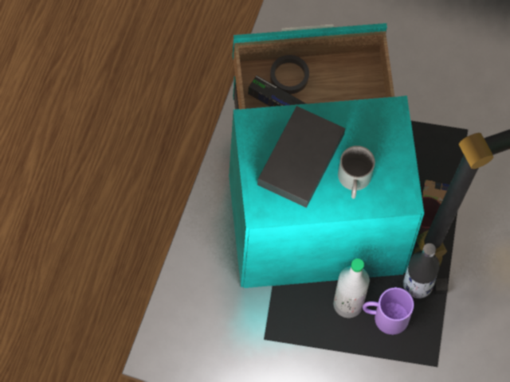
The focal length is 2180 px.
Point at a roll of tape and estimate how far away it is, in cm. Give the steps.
Location: (292, 60)
Edge pixels: (273, 63), (307, 82)
Apparent size = √((307 - 273)² + (82 - 63)²) = 39 px
True size ≈ 9.7 cm
Distance from the camera = focal length × true size / apparent size = 2180 × 9.7 / 39 = 542.2 cm
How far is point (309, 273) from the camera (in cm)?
553.8
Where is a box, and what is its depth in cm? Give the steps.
Location: (301, 157)
Edge pixels: (281, 195), (321, 117)
Apparent size = √((321 - 281)² + (195 - 117)²) = 88 px
True size ≈ 21.9 cm
Distance from the camera = focal length × true size / apparent size = 2180 × 21.9 / 88 = 542.5 cm
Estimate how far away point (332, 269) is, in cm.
552.8
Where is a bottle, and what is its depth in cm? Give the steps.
Location: (421, 274)
Edge pixels: (407, 268), (436, 277)
Apparent size = √((436 - 407)² + (277 - 268)²) = 30 px
True size ≈ 7.5 cm
Distance from the camera = focal length × true size / apparent size = 2180 × 7.5 / 30 = 545.0 cm
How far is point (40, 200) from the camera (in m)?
6.455
